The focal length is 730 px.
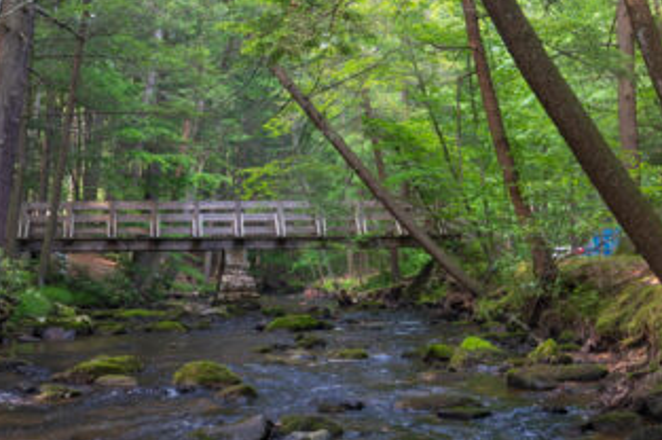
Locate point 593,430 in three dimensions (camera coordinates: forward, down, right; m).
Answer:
(5.56, 1.53, 1.91)

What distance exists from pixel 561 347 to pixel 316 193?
27.1ft

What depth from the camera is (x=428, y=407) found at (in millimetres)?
6548

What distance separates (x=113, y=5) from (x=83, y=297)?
295 inches

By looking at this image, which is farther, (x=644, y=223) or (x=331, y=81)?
(x=331, y=81)

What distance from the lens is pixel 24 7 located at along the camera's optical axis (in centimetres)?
1148

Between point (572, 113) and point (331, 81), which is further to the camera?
point (331, 81)

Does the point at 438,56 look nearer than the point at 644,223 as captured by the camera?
No

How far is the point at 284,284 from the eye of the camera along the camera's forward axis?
93.7 feet

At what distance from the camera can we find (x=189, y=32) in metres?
22.7

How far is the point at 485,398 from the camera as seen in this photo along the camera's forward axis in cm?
685

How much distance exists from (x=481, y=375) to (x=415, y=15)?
309 inches

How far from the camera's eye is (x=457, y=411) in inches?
243

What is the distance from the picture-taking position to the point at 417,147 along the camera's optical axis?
594 inches

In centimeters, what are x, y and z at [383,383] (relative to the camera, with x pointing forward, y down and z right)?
(778, 169, 54)

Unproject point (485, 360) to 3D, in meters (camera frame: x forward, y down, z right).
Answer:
(8.81, 1.64, 1.81)

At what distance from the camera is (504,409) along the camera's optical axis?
6.41m

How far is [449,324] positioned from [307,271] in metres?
19.6

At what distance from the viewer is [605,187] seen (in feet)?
15.6

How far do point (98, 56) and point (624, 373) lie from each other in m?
13.1

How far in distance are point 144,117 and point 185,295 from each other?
21.1 feet

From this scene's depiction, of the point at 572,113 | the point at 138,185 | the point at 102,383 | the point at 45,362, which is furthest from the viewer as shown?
the point at 138,185

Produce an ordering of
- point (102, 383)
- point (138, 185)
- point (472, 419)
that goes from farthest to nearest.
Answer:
point (138, 185), point (102, 383), point (472, 419)
